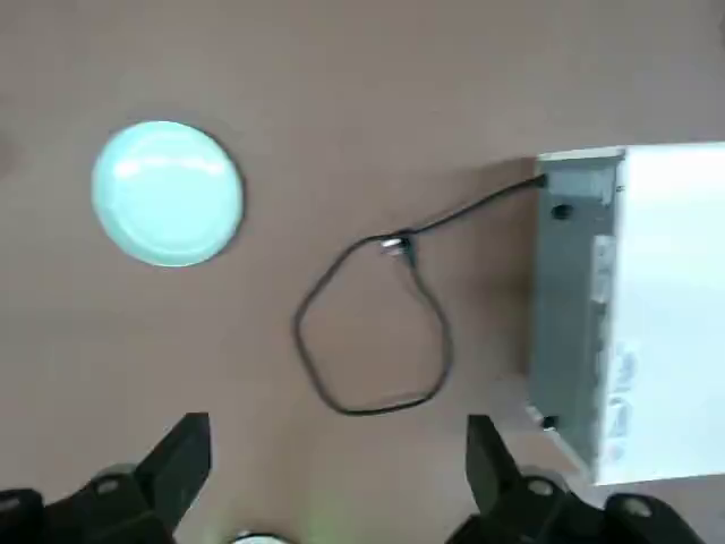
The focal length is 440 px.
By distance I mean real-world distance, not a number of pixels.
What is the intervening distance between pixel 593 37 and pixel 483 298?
370mm

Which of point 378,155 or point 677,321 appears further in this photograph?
point 378,155

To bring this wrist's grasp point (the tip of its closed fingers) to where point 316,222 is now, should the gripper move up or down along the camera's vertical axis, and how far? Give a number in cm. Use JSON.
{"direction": "up", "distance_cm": 12.6}

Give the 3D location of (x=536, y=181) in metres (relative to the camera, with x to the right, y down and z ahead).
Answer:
(0.227, -0.127, 0.579)

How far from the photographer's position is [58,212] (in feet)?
1.892

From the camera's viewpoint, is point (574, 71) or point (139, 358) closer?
point (574, 71)

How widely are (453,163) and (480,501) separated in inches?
20.67

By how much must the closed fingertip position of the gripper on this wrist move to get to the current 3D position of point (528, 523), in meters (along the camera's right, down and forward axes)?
(0.039, -0.004, -0.073)

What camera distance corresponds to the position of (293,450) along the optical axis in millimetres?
678

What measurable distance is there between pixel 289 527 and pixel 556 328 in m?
0.525

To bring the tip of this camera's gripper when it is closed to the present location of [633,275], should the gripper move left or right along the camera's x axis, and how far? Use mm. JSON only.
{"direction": "right", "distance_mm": 270}

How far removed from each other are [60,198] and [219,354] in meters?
0.293

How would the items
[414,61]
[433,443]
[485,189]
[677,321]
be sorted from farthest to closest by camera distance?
[433,443] → [485,189] → [414,61] → [677,321]

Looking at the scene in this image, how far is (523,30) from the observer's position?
1.828ft

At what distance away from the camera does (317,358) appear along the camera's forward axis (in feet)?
2.118

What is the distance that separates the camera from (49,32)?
0.529m

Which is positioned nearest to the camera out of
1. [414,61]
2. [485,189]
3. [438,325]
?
[414,61]

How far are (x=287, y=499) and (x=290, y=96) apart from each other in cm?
60.2

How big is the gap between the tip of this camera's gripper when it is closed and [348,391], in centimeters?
51.9

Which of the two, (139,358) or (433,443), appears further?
(433,443)

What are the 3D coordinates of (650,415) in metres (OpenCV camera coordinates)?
(0.303, 0.145, 0.461)

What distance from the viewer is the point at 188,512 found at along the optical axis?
0.694 metres

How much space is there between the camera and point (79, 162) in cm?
56.4

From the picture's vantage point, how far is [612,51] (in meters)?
0.569

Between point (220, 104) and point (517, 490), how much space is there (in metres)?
0.577

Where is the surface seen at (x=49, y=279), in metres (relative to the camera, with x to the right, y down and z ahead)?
(-0.431, 0.002, 0.596)

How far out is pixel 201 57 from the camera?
0.544 m
